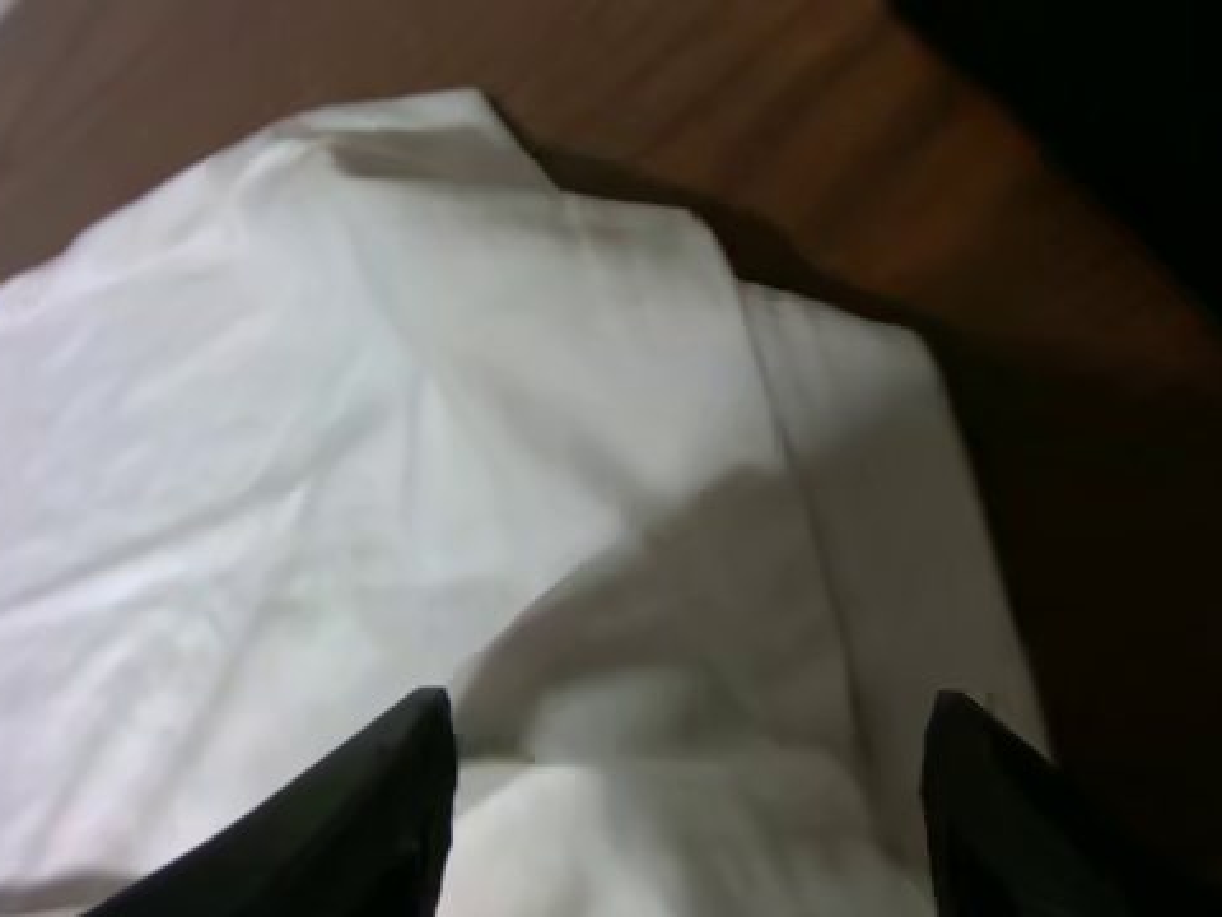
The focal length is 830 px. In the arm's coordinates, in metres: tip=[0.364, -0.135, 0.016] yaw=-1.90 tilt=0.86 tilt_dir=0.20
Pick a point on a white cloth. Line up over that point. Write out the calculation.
White cloth: pixel (383, 434)
Where the gripper would land: (781, 747)
Gap right in the picture ≈ -0.089 m
Gap up in the picture ≈ 0.060 m
Picture right, in the arm's axes = (cos(yaw), sin(yaw)) = (cos(-1.90), sin(-1.90)) = (-0.323, -0.946)
Picture up, in the arm's axes = (-sin(yaw), cos(yaw)) = (0.946, -0.323)
Move = gap right × picture right + gap up × picture up = -0.089 × (-0.323, -0.946) + 0.060 × (0.946, -0.323) = (0.086, 0.065) m
Goal = tip + move = (0.364, -0.135) + (0.086, 0.065) = (0.450, -0.070) m
Distance to move = √(0.086² + 0.065²) = 0.108 m
Already lined up (within 0.02 m)? 0.108 ≥ 0.02, so no
